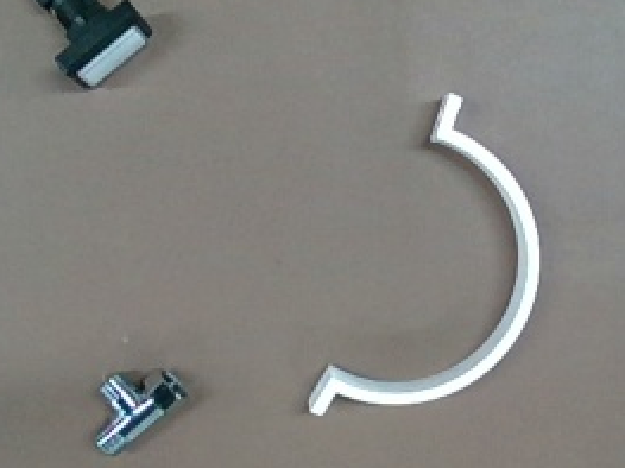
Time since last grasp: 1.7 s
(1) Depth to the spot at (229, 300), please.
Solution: about 53.6 cm
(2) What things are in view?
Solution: white half-ring, chrome tee fitting, black part with a pale face
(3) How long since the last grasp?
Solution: 1.7 s
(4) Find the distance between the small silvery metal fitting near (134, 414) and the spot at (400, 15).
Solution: about 26.9 cm
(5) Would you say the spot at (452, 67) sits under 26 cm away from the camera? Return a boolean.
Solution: false
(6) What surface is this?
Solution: a plain brownish-grey surface
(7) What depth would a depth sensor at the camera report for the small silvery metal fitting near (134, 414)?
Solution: about 52.0 cm
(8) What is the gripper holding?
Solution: nothing that can be seen
